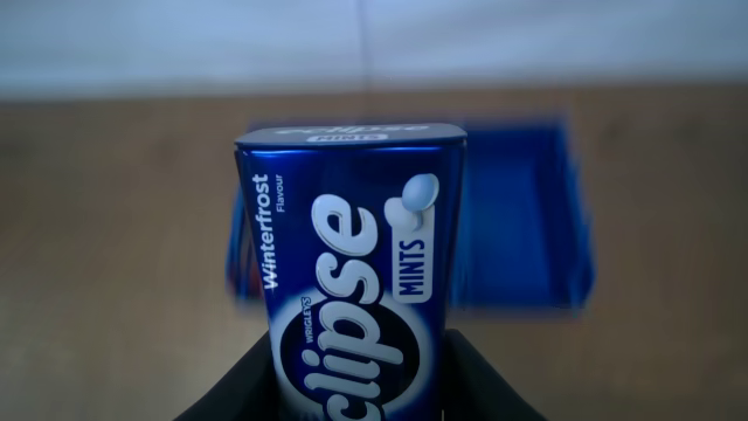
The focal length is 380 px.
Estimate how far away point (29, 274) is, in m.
0.414
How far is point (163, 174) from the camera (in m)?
0.448
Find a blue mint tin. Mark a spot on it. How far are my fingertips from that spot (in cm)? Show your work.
Where the fingertips would meet: at (373, 331), depth ≈ 9.9 cm
Blue mint tin: at (357, 280), depth ≈ 6.6 cm
Forward = object depth - fingertip depth = 6.6 - 9.9 = -3.3 cm
Right of the fingertips ≈ -0.3 cm
Down from the fingertips ≈ -1.9 cm
Distance = sqrt(forward^2 + right^2 + down^2) = sqrt((-3.3)^2 + (-0.3)^2 + (-1.9)^2) = 3.8 cm
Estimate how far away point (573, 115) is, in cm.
43.4
